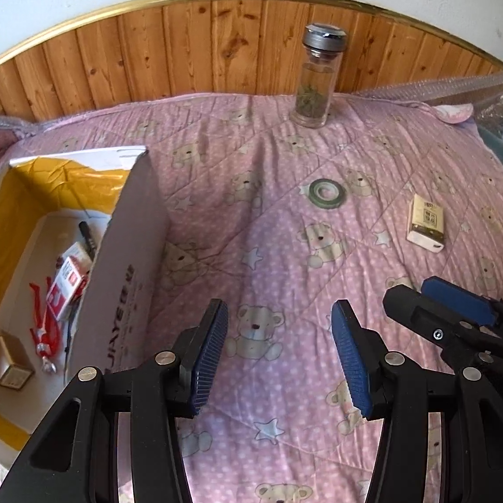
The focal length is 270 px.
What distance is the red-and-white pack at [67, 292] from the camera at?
9.0 in
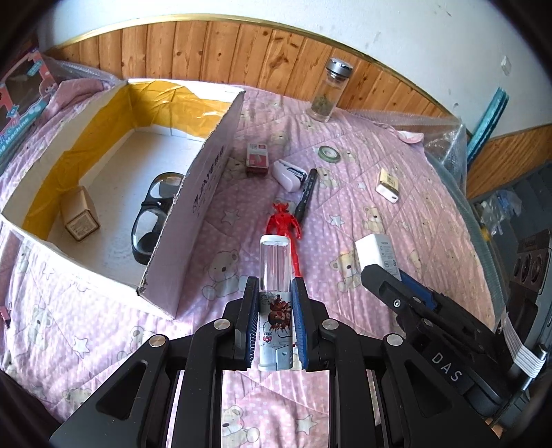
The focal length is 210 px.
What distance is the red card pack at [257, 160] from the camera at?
13.5 in
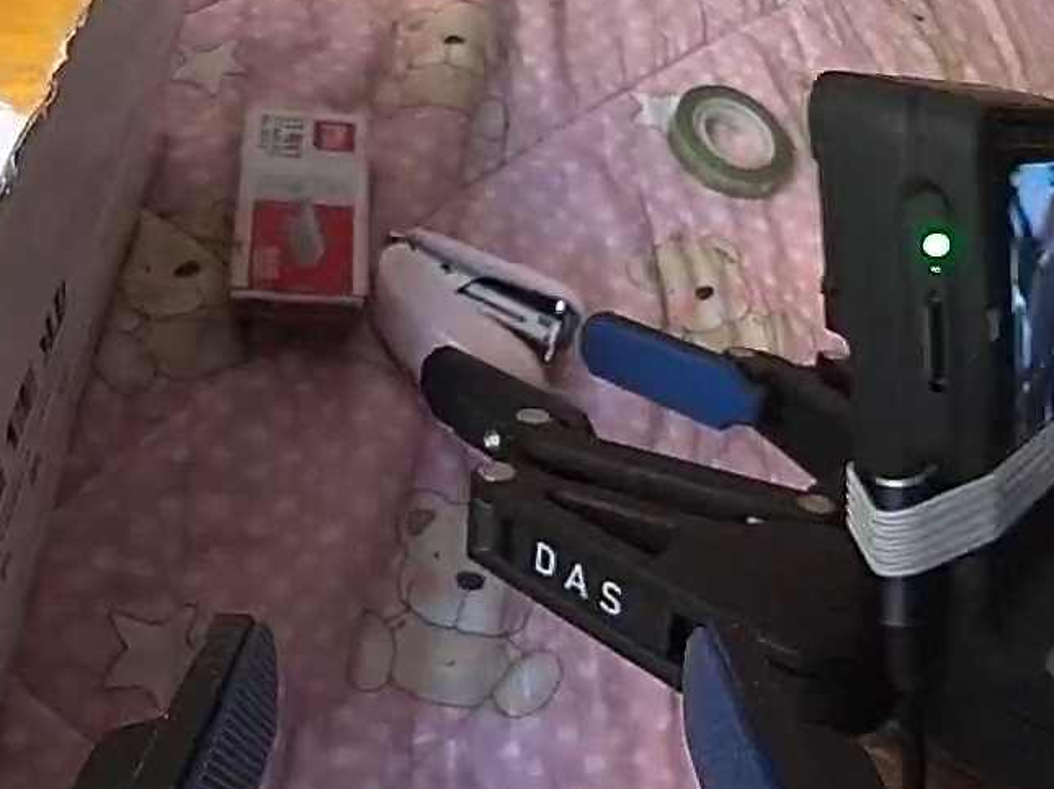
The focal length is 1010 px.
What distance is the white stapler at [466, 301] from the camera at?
10.9 in
